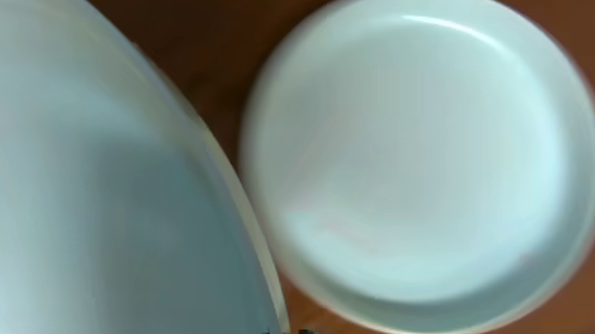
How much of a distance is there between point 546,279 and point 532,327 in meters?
0.027

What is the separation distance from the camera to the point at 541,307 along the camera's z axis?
26.8 cm

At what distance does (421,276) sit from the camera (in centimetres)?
26.7

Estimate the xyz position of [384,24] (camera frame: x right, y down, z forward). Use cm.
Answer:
(5.1, -8.3, 29.4)

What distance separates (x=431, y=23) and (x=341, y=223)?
13.1 centimetres

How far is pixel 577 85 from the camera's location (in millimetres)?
289

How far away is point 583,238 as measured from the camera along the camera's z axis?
0.273 metres

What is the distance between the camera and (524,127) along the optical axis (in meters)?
0.287

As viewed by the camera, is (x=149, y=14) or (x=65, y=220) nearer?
(x=65, y=220)

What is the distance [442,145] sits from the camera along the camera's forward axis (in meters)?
0.282

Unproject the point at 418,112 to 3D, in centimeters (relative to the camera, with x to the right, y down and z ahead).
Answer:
(6.9, -3.1, 28.5)

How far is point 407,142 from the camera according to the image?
0.924 feet

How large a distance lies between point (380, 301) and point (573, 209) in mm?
119

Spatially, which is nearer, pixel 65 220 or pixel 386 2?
pixel 65 220

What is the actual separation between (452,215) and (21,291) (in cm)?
21.7

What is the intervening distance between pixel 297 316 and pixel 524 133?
0.166 m

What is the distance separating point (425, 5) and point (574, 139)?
11.4 cm

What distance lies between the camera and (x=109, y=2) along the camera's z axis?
0.292 m

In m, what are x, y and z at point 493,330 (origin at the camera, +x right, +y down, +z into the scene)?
(0.106, 0.088, 0.264)

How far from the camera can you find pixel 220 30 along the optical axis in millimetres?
291
